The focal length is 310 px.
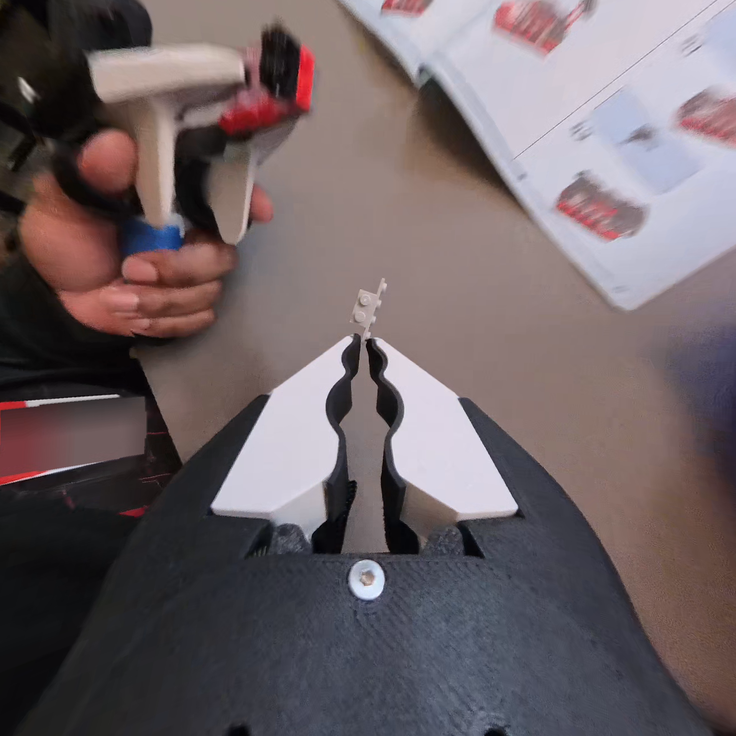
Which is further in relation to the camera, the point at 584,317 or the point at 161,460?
the point at 161,460

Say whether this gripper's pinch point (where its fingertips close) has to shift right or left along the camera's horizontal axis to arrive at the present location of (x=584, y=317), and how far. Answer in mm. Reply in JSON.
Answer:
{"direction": "right", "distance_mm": 112}

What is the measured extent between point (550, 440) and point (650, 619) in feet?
0.28

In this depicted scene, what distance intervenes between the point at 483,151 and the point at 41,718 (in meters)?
0.25

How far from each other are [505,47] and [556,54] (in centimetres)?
2.5

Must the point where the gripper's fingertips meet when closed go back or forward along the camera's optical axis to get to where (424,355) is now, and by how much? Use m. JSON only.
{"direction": "forward", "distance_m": 0.029}

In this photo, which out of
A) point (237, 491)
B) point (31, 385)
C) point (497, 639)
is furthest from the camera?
point (31, 385)

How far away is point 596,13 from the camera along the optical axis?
14.8cm

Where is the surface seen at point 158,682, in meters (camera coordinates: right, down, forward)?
(-0.027, 0.041, 0.040)

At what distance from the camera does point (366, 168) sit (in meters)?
0.20

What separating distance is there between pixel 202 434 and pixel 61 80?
0.20m

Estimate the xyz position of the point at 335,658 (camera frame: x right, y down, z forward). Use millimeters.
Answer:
(-4, 40, 43)

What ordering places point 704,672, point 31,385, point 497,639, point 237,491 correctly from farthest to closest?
point 31,385 → point 704,672 → point 237,491 → point 497,639

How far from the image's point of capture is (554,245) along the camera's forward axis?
164 mm

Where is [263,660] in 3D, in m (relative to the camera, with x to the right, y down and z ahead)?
(-0.014, 0.040, 0.042)

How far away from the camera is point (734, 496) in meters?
0.13

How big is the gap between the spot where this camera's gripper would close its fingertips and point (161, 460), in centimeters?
19.2

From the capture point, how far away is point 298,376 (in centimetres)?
10.4

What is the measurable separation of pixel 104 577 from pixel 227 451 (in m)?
0.19

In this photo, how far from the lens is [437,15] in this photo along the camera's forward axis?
7.26 inches

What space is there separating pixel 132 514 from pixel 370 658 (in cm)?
22.9

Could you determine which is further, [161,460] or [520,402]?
[161,460]

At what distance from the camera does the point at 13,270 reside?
0.618 feet

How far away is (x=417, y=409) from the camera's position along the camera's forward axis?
92 millimetres

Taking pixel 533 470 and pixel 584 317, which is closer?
pixel 533 470

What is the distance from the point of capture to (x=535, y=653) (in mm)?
43

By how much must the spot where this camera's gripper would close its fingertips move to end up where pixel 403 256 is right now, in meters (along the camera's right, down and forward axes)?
(0.024, -0.054, 0.038)
